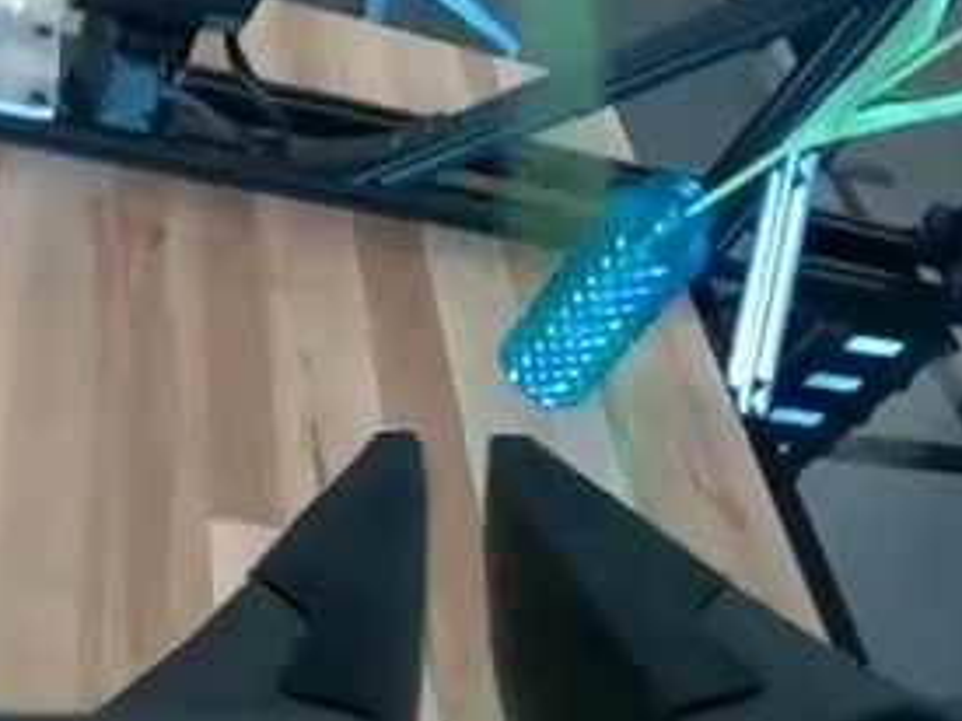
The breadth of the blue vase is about 5.2 cm.
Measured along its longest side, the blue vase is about 13.9 cm.
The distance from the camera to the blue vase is 53.0 cm.
